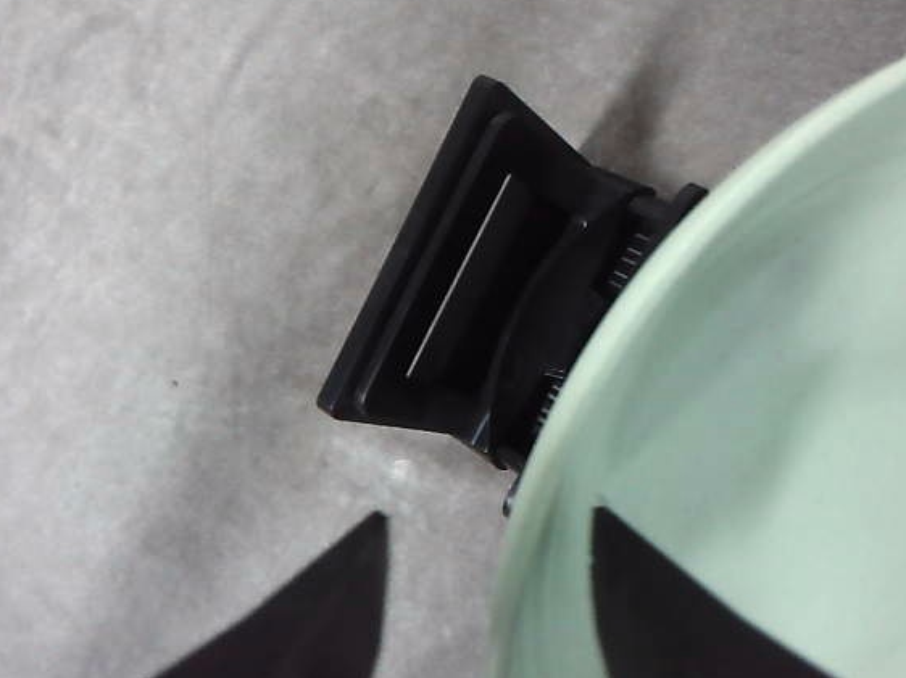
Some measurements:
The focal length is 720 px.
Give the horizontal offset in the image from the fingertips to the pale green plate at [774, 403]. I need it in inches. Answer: right 2.1 inches
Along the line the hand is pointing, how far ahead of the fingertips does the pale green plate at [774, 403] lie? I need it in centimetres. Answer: 2.0 centimetres
